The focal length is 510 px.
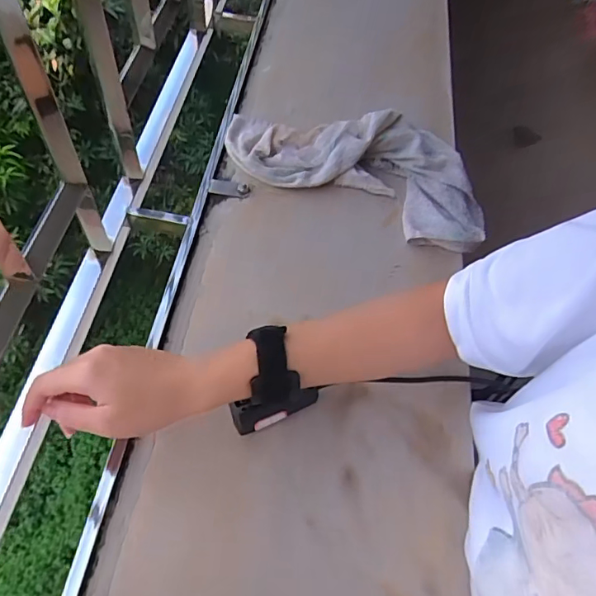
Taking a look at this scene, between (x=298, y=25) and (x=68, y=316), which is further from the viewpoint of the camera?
(x=298, y=25)

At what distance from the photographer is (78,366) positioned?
341 millimetres

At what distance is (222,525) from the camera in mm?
383

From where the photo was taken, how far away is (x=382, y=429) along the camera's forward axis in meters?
0.434

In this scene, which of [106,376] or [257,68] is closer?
[106,376]

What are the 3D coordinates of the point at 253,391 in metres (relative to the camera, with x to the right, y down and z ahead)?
(-0.032, 0.068, 0.364)

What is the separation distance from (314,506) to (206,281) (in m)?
0.239

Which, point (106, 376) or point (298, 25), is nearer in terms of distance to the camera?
point (106, 376)

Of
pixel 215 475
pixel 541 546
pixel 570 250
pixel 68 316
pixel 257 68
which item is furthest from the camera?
pixel 257 68

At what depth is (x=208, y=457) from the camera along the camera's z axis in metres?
0.407

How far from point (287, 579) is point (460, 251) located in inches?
14.00

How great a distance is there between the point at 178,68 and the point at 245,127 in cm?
25.3

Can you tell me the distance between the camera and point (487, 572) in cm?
32.4

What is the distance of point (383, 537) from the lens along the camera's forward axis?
38.6cm

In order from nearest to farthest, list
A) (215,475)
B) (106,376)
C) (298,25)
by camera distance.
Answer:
(106,376)
(215,475)
(298,25)

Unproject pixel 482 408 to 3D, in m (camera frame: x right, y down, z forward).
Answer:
(0.156, 0.093, 0.426)

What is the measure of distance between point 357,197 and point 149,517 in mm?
391

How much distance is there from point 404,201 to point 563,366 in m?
0.311

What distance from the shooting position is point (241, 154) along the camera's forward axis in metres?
0.595

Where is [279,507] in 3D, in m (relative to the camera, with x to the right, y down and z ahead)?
(-0.014, 0.163, 0.393)

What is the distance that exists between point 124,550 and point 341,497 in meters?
0.167

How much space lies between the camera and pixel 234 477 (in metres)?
0.400

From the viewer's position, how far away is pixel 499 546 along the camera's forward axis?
0.329 metres
